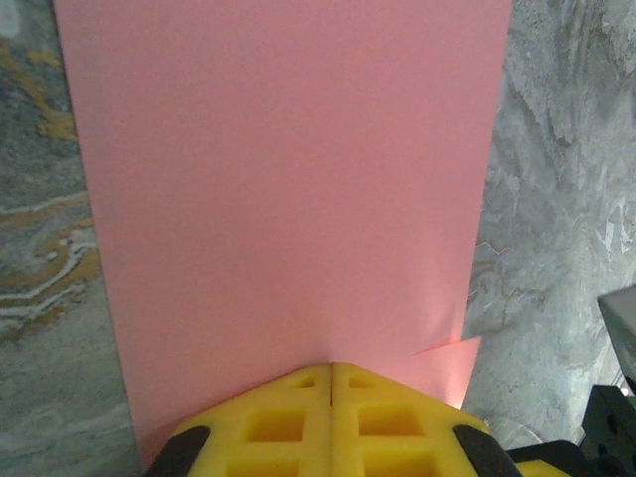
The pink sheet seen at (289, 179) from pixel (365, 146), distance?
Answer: ~23 mm
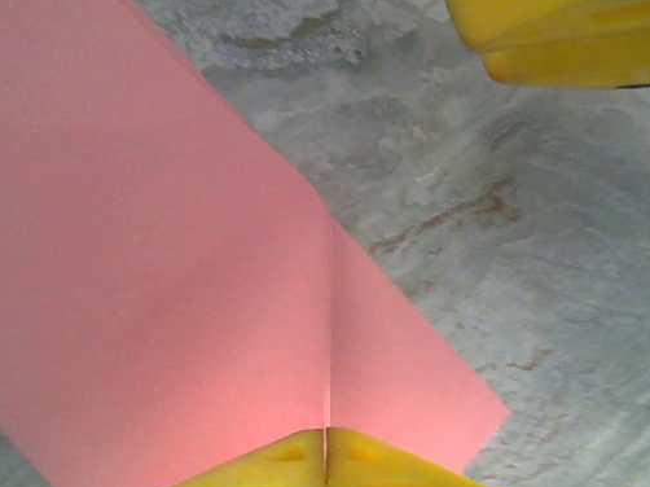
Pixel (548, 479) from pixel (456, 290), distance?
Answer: ~61 mm
